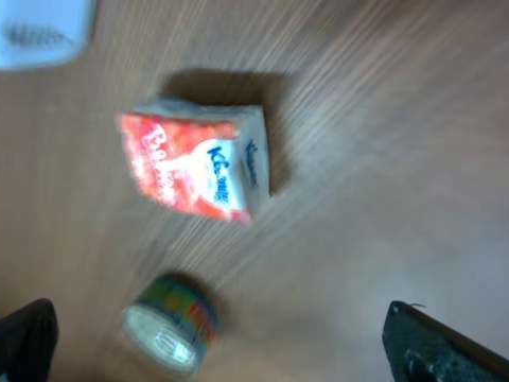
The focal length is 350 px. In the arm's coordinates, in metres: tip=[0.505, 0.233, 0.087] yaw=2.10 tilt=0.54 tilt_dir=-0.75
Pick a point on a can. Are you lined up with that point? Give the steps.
Can: at (171, 322)
Where the gripper would land: (319, 172)
Offset right in the image ≈ -0.076 m
Offset up in the image ≈ -0.130 m
Image right, in the arm's axes = (cos(yaw), sin(yaw)) = (cos(2.10), sin(2.10)) = (-0.505, 0.863)
Image up, in the arm's axes = (-sin(yaw), cos(yaw)) = (-0.863, -0.505)
Move = offset right × image right + offset up × image up = -0.076 × (-0.505, 0.863) + (-0.130) × (-0.863, -0.505) = (0.151, 0.000) m
New position = tip + move = (0.505, 0.233) + (0.151, 0.000) = (0.656, 0.233) m
Distance to move = √(0.151² + 0.000²) = 0.151 m
Lined up (within 0.02 m)? 0.151 ≥ 0.02, so no
